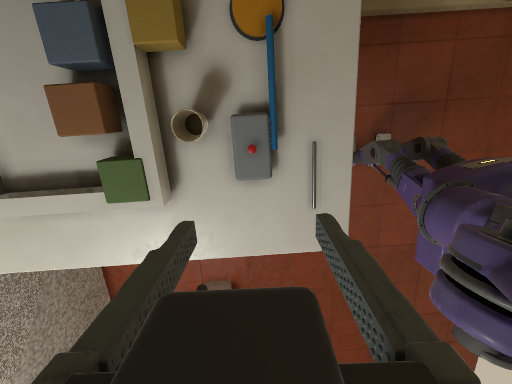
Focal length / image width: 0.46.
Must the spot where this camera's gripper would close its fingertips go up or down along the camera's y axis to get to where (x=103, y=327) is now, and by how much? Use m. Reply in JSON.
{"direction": "down", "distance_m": 0.020}

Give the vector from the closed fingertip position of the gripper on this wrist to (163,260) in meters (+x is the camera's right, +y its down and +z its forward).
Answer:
(-0.045, 0.009, -0.047)

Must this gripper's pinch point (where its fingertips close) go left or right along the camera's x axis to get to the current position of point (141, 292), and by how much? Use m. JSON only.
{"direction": "left", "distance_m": 0.045}

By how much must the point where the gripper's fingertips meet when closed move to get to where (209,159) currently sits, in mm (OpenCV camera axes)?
(-103, -97, 378)

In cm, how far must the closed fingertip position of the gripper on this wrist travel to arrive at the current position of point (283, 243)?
46.3

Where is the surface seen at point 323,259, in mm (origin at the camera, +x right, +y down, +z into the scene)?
(456, 456, 1660)

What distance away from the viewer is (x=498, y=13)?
4.115 feet

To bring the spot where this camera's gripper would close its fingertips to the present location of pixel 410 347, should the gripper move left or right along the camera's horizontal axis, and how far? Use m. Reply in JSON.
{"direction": "right", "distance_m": 0.042}

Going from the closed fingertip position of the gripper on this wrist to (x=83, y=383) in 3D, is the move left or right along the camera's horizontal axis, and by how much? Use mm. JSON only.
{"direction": "left", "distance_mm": 37}

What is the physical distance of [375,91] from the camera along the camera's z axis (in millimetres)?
1350

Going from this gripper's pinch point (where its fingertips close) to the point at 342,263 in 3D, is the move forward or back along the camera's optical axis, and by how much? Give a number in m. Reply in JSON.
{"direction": "back", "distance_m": 0.056}

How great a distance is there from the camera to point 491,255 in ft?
0.65

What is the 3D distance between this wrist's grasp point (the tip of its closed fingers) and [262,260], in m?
1.55

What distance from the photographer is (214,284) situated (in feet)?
5.42

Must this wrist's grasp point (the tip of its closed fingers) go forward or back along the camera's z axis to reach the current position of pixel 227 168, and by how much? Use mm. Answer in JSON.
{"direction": "forward", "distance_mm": 385}

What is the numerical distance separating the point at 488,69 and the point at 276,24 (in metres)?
1.54

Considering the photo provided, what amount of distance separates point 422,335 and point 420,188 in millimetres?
842

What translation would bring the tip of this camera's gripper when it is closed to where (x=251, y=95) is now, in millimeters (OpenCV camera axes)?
(-9, -224, 341)

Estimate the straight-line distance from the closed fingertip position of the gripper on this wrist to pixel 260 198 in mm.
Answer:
409

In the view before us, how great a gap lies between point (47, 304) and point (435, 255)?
1.59m
